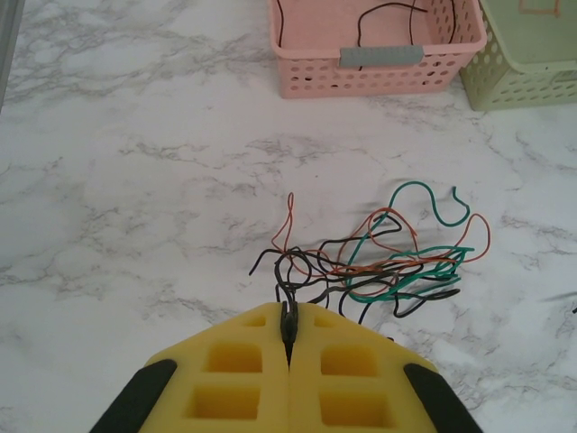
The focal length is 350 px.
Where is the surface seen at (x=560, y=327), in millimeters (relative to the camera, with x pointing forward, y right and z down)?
(329, 258, 105)

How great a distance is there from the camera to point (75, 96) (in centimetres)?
41.0

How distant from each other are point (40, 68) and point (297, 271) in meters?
0.40

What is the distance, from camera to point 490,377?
314 mm

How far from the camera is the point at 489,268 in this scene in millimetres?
346

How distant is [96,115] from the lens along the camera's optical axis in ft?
1.32

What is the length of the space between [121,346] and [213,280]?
101 mm

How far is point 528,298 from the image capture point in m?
0.34

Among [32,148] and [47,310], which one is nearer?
[47,310]

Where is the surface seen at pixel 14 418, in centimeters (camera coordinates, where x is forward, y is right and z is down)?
(30.1, -23.5, 17.4)

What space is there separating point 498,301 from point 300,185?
0.737ft

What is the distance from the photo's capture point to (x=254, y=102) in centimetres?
40.8

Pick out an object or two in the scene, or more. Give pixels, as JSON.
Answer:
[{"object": "black strand", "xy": [293, 266]}]

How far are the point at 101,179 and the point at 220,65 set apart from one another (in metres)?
0.19

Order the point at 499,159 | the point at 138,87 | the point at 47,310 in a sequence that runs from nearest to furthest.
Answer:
1. the point at 47,310
2. the point at 499,159
3. the point at 138,87

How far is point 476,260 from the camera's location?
1.146ft

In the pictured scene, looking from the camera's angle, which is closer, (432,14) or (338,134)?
(338,134)

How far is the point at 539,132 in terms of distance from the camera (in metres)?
0.40
